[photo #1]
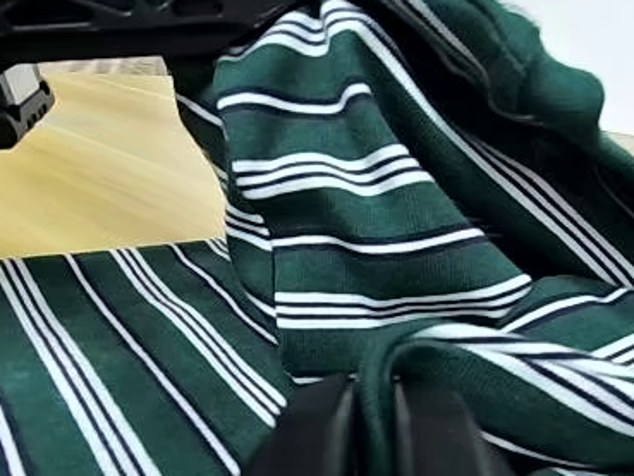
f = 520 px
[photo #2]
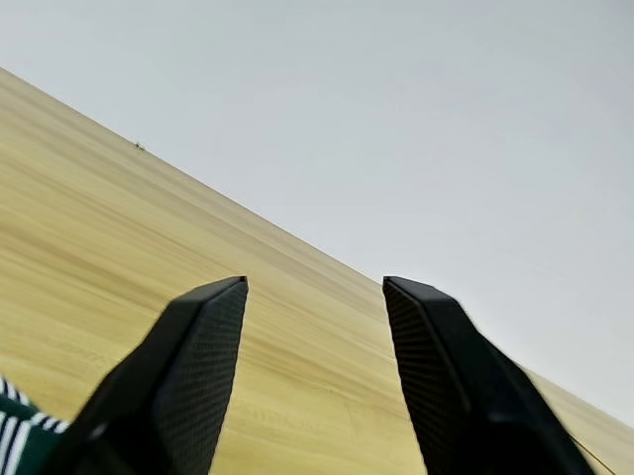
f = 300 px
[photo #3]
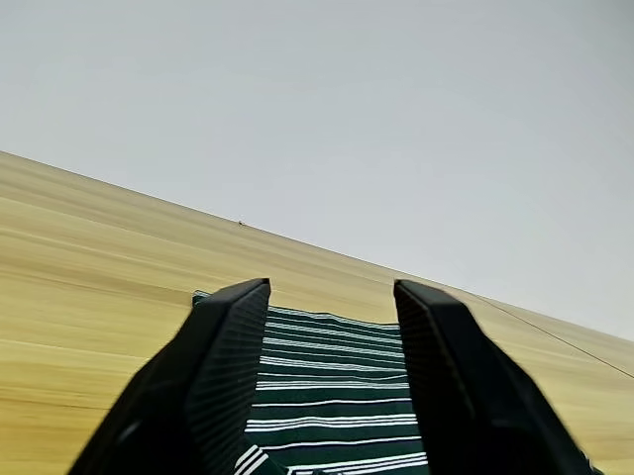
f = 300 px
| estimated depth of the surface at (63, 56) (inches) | 23.3 |
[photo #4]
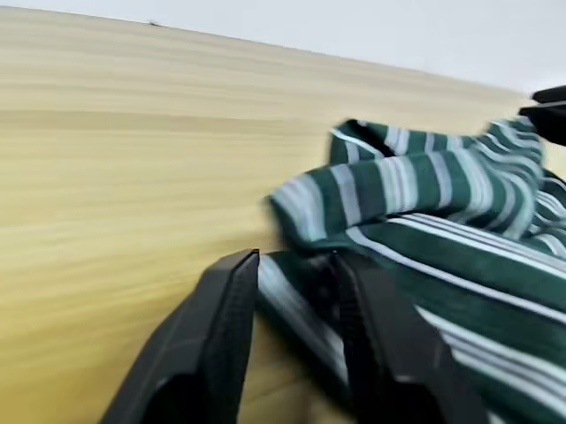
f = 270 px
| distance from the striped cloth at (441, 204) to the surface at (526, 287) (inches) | 2.1 |
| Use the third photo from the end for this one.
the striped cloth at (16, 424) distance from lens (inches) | 4.1 |
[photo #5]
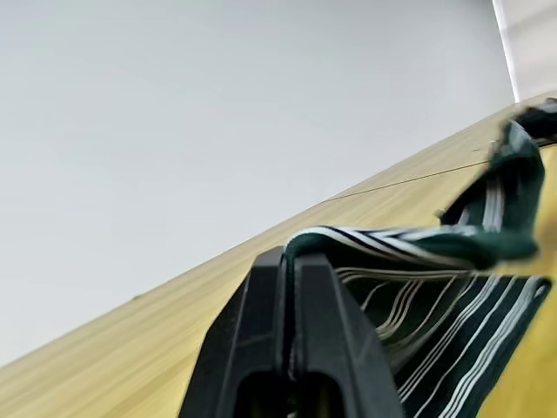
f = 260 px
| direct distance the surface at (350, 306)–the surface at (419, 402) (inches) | 6.4 |
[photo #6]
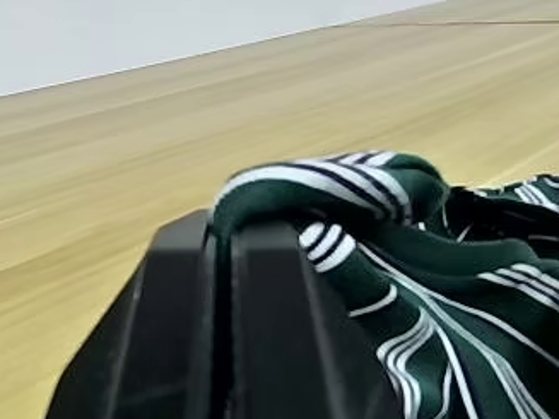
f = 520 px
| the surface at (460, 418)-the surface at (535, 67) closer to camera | surface at (460, 418) |
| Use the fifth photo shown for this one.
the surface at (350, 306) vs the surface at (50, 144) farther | surface at (50, 144) |
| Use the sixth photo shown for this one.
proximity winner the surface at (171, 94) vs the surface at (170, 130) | surface at (170, 130) |
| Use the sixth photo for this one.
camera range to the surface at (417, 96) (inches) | 21.2 |
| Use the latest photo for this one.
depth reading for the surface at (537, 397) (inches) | 5.9 |
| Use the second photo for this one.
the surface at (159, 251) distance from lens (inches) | 11.5 |
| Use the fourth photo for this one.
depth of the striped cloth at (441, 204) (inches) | 5.4 |
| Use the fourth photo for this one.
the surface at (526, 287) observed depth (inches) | 3.7 |
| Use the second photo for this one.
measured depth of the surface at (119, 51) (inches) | 22.6 |
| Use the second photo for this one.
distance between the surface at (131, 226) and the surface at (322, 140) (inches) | 18.3 |
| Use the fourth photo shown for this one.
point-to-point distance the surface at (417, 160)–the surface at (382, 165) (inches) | 0.9 |
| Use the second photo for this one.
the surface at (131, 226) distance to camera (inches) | 12.0 |
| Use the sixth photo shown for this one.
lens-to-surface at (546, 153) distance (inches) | 15.3 |
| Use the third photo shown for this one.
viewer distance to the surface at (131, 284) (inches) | 11.9 |
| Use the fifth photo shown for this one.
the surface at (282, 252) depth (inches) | 3.3 |
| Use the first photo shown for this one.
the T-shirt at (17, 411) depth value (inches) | 5.3 |
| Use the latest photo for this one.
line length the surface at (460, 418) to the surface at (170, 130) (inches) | 15.5 |
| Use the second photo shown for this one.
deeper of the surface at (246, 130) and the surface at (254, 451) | surface at (246, 130) |
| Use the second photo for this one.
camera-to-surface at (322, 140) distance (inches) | 26.0 |
